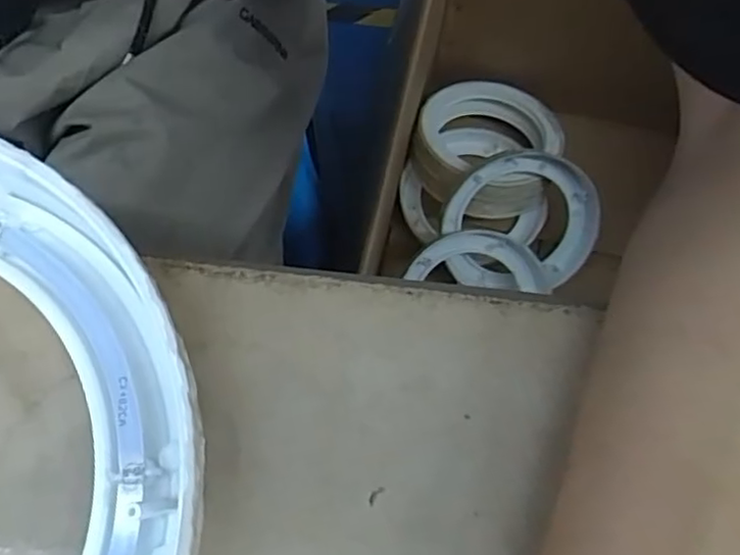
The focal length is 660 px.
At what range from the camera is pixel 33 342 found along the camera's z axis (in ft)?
0.660

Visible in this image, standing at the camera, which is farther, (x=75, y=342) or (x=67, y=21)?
(x=67, y=21)

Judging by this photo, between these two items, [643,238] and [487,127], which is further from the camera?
[487,127]

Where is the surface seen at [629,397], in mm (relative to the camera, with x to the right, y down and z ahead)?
(69, 32, 181)

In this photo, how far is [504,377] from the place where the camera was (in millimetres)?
206

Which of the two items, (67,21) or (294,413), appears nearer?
(294,413)

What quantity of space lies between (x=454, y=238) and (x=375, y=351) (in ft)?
2.338

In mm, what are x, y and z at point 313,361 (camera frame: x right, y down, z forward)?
(-17, 26, 205)

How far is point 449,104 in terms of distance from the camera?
1084mm

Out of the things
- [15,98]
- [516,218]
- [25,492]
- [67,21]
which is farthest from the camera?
[516,218]

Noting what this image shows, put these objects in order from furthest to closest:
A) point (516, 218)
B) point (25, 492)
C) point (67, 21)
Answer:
point (516, 218) → point (67, 21) → point (25, 492)

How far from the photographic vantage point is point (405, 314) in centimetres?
21.2

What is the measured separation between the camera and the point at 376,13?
1.202 metres

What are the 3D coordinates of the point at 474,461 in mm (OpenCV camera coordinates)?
(30, 54, 197)

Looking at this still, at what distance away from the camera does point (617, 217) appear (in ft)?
3.115

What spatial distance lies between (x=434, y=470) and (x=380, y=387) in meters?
0.029

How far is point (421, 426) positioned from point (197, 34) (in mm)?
244

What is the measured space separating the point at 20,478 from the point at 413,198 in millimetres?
872

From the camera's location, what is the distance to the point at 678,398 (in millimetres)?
171

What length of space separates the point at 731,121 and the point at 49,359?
8.23 inches

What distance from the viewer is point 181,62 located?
33.3 cm

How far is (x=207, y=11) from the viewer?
34.0 cm

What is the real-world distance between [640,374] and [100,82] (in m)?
0.285
